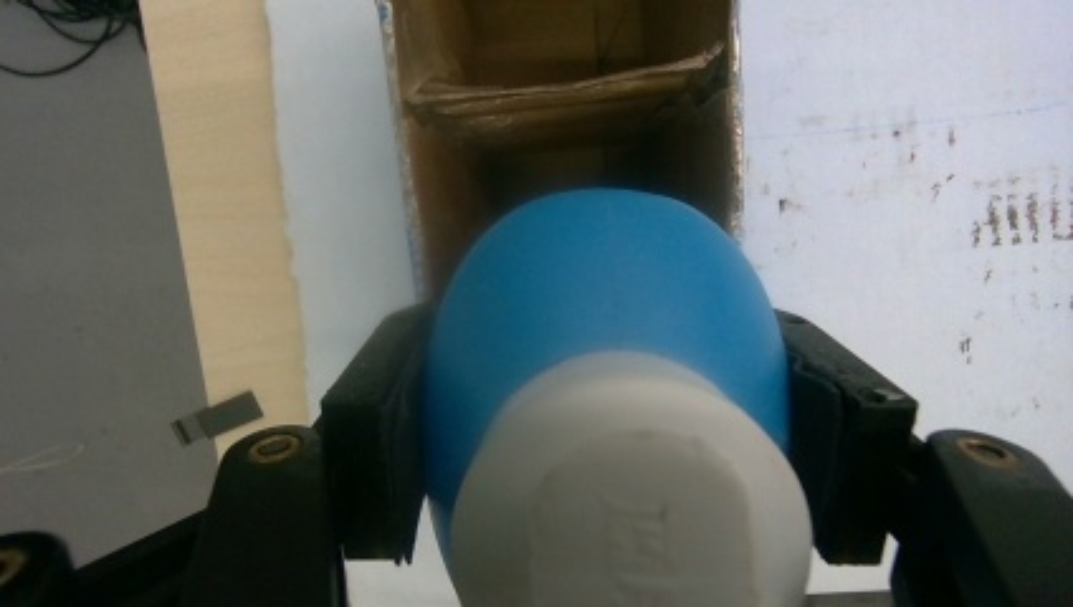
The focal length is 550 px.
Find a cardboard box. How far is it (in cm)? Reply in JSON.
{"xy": [565, 94], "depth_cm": 18.7}
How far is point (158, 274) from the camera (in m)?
1.03
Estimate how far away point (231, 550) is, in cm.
5.7
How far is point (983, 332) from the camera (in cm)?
33.4
